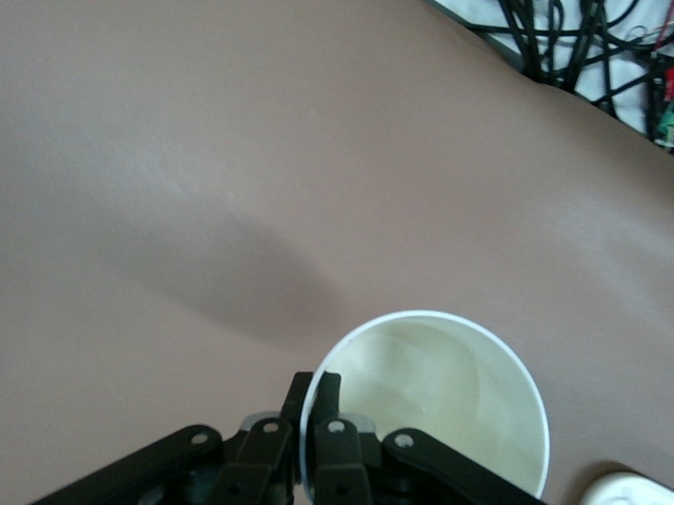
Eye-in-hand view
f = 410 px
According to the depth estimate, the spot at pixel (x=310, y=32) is 0.294m from the camera.
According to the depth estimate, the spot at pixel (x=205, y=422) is 0.290m from the camera.
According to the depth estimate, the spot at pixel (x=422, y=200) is 0.299m from the camera.
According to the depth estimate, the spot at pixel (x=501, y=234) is 0.303m from the camera.
